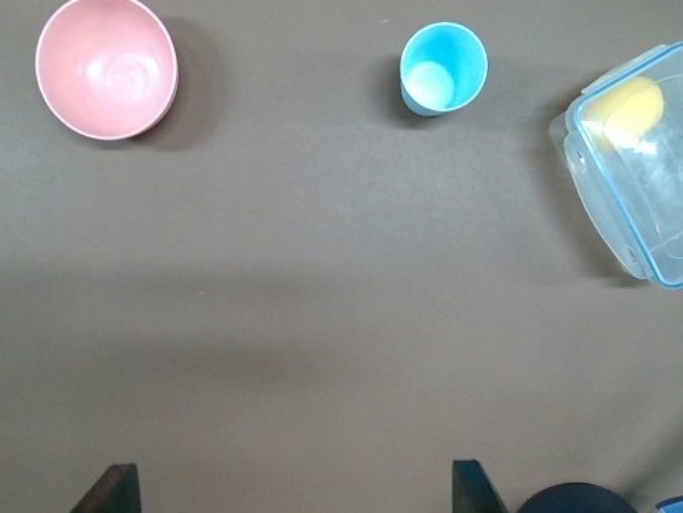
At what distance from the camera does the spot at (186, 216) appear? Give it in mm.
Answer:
around 569 mm
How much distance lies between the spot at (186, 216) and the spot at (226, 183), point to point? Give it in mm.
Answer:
around 56 mm
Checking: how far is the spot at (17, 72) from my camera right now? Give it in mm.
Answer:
around 557 mm
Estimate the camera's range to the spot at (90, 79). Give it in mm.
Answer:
around 539 mm
